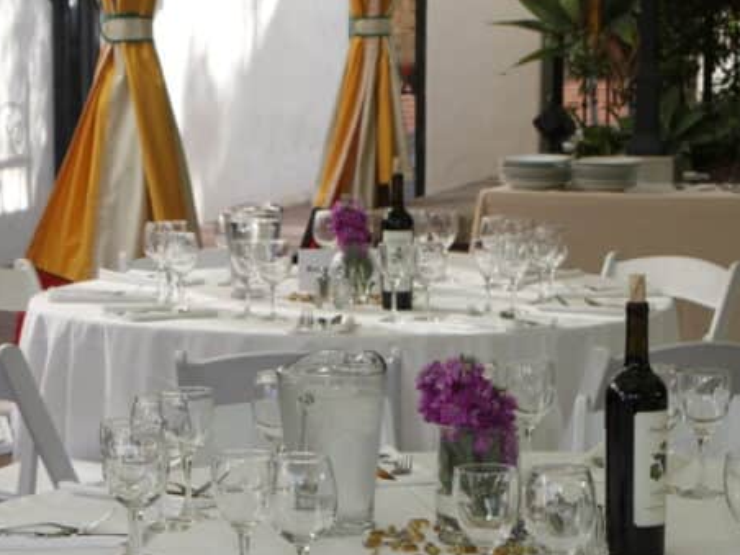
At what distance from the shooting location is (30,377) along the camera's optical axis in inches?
168

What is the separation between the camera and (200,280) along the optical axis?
5.93 meters

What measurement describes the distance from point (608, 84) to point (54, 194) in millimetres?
7436

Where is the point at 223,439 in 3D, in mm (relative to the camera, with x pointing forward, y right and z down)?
(4106, -273, 302)

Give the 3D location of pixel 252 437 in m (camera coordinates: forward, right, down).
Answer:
(4.07, -0.22, 0.30)

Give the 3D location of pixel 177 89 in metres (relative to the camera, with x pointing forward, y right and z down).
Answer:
(15.24, -1.33, -1.30)

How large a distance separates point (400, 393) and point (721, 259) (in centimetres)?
418

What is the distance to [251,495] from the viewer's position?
256 cm

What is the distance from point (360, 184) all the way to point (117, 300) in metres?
3.58

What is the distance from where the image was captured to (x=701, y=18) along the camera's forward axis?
1411cm

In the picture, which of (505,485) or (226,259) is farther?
(226,259)

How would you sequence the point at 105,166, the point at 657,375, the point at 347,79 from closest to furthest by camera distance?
the point at 657,375
the point at 105,166
the point at 347,79

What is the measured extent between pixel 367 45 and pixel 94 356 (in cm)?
399

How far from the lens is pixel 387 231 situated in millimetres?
5394

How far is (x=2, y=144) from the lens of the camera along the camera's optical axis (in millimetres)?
12804

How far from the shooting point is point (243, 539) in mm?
2628

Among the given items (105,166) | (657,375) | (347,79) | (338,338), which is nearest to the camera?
(657,375)

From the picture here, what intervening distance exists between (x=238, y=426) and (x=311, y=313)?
108 cm

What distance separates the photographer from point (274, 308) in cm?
534

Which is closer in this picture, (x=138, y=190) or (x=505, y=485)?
(x=505, y=485)

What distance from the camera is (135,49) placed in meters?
7.56

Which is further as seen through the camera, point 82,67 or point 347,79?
point 82,67

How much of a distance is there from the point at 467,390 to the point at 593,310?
101 inches
